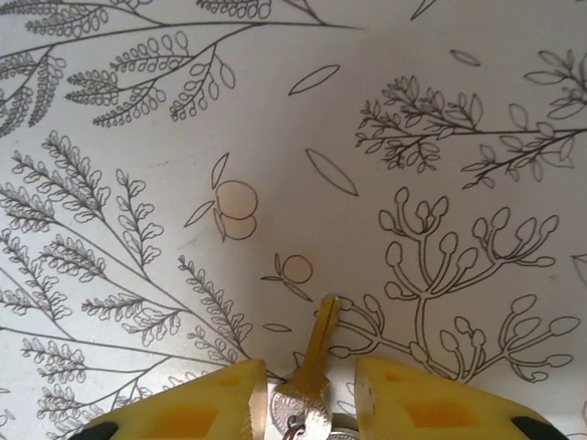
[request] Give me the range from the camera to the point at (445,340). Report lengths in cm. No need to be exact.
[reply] ~9 cm
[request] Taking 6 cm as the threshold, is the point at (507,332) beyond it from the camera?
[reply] Yes
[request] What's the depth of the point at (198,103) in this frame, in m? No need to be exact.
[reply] ~0.08 m
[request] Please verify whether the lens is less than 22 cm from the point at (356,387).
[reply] Yes
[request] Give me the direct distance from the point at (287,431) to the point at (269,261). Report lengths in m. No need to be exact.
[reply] ~0.05 m
